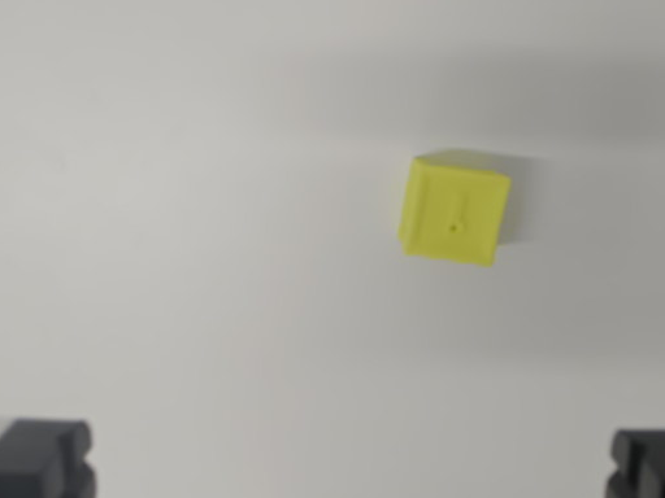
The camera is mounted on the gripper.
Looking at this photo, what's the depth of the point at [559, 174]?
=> Looks like 43.0 centimetres.
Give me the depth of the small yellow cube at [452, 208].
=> The depth is 38.7 centimetres.
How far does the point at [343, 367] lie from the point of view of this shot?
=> The camera is 46.1 centimetres from the point at [343, 367].
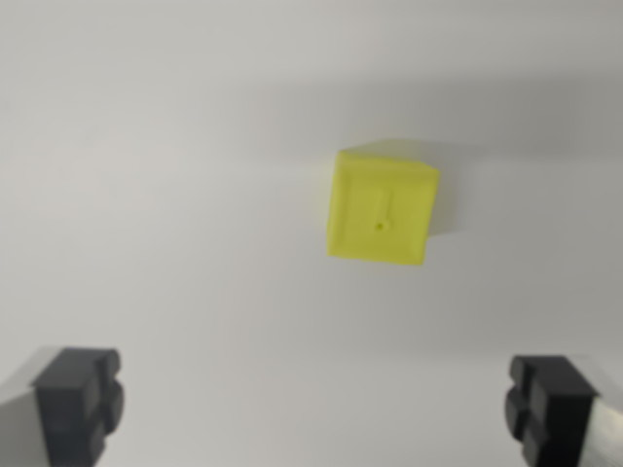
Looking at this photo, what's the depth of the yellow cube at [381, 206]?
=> Looks like 27.0 centimetres.
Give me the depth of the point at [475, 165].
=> The depth is 31.5 centimetres.
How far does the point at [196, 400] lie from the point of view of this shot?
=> The camera is 35.8 centimetres from the point at [196, 400].
